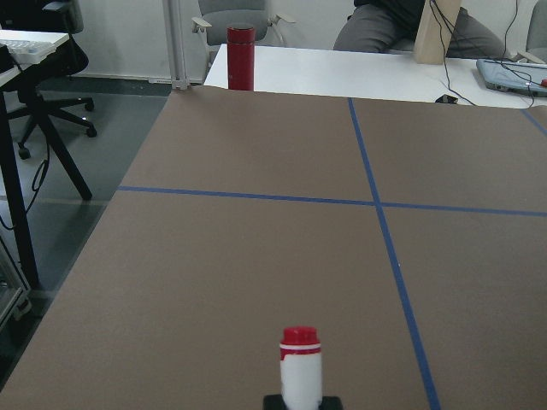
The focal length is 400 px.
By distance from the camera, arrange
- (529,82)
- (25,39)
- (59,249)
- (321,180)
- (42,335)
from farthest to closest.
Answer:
(59,249), (25,39), (529,82), (321,180), (42,335)

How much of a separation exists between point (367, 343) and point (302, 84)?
958 millimetres

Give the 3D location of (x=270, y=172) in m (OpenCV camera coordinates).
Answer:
(-0.005, -0.057, 0.659)

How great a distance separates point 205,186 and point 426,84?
0.941 meters

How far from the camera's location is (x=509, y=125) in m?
0.823

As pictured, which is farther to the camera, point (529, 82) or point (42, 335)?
point (529, 82)

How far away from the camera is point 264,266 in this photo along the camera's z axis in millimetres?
500

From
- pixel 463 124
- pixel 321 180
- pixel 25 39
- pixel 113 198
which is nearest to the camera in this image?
pixel 113 198

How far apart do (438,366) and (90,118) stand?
261.1 cm

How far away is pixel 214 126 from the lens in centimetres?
76.5

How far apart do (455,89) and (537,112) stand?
40.0cm

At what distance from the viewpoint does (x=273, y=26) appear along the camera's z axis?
2424 millimetres

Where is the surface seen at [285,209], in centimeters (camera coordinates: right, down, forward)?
(1.8, 0.5, 58.6)

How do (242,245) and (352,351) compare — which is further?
(242,245)

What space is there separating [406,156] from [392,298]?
1.082 ft

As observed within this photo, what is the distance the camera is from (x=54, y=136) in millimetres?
1606

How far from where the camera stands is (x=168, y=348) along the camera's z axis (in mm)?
410

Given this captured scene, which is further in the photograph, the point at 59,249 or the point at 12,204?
the point at 59,249

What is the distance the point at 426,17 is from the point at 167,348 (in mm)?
1407

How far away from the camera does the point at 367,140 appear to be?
75.2 centimetres

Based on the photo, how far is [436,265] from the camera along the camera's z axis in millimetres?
515

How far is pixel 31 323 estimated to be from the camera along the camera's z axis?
1.391 metres

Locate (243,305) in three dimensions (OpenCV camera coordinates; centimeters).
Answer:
(-3.5, 11.3, 45.4)
